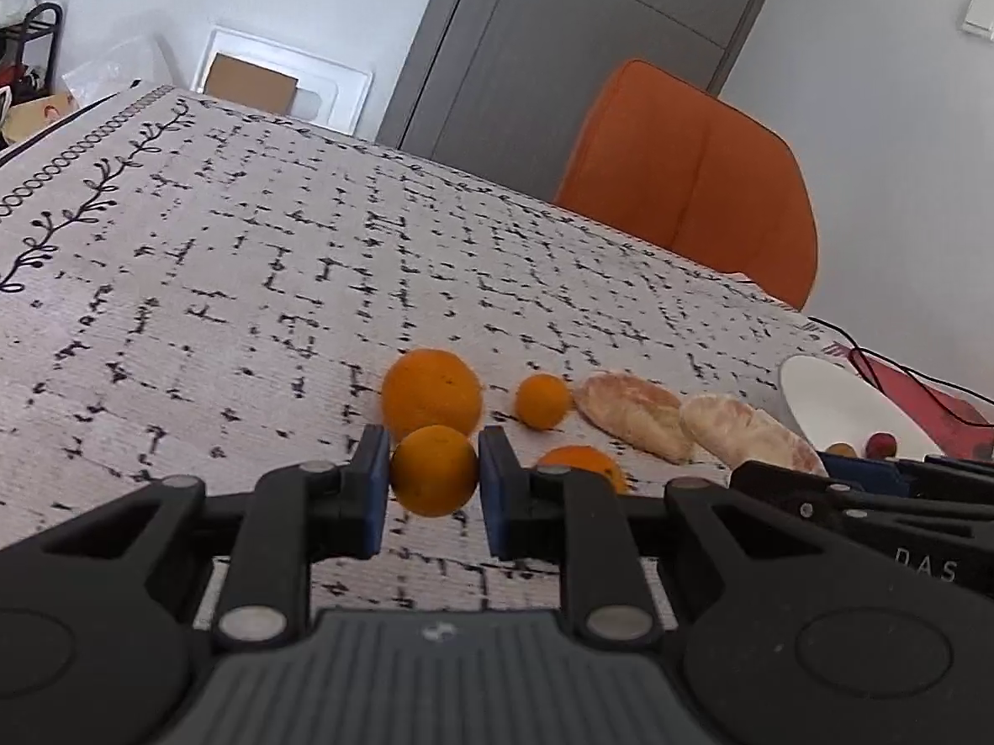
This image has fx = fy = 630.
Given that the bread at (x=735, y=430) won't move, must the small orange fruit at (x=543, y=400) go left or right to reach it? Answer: right
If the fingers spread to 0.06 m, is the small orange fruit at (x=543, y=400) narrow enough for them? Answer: yes
